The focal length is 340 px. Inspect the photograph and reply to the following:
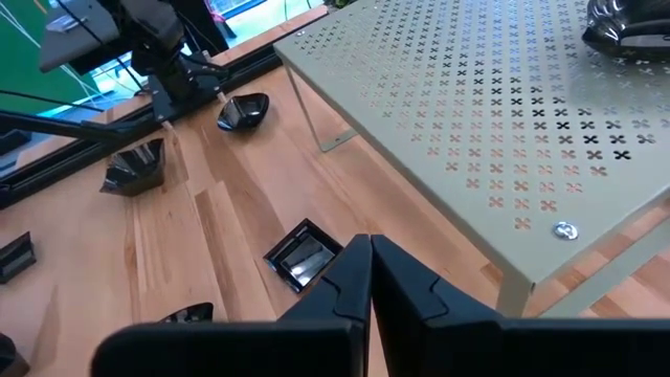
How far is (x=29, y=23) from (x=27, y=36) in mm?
83

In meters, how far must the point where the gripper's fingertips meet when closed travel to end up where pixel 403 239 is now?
0.24

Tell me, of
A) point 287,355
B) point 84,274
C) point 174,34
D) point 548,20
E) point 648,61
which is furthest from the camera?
point 174,34

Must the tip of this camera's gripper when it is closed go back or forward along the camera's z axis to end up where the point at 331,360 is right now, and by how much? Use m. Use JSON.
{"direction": "back", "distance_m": 0.073}

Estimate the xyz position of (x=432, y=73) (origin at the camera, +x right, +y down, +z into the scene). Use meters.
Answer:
(0.068, -0.086, 0.252)

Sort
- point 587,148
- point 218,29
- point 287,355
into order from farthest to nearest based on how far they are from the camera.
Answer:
point 218,29 > point 587,148 > point 287,355

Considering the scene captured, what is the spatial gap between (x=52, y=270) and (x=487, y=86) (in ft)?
1.80

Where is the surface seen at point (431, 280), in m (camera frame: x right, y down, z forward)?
(0.019, 0.019, 0.073)

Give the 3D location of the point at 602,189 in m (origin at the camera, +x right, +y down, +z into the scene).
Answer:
(0.121, 0.000, 0.156)

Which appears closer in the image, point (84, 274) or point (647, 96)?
point (647, 96)

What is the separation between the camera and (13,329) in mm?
394

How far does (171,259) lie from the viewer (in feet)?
1.32

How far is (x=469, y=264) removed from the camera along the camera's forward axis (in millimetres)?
307

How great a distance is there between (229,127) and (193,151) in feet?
0.25

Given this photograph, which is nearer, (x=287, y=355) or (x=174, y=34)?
(x=287, y=355)

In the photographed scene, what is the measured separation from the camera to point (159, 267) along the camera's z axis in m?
0.40

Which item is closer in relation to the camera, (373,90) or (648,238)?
(373,90)

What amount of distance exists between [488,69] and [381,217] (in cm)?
18.0

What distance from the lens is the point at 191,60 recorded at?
63.4 centimetres

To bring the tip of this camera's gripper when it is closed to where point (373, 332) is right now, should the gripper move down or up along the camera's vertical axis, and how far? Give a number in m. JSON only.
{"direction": "down", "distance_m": 0.103}

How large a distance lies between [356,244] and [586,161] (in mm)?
141

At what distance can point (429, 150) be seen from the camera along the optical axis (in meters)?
0.20

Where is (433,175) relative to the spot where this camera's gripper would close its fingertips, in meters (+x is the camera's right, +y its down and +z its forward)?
(0.041, -0.027, 0.080)

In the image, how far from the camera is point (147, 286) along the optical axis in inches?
15.13

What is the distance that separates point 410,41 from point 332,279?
267 millimetres

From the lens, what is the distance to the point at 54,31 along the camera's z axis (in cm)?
96.6

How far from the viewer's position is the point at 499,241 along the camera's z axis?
153 mm
